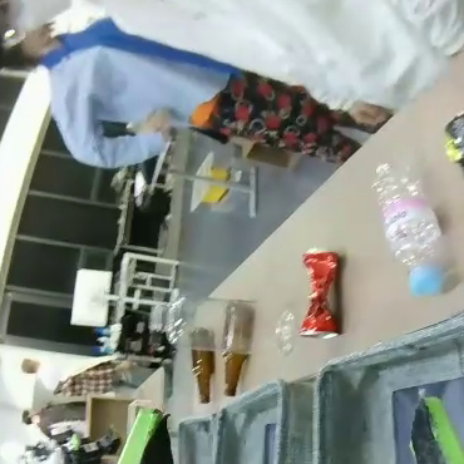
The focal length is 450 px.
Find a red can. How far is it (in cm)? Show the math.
Pixel: (317, 292)
Endpoints: (319, 251), (319, 335)
Span in the image = 335 - 251 = 84 px
Actual span ≈ 11.7 cm
Distance from the camera = focal length × actual span / span in the image = 450 × 11.7 / 84 = 62.7 cm
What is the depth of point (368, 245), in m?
0.580
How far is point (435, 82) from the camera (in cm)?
48.7
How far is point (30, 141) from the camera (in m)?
5.152
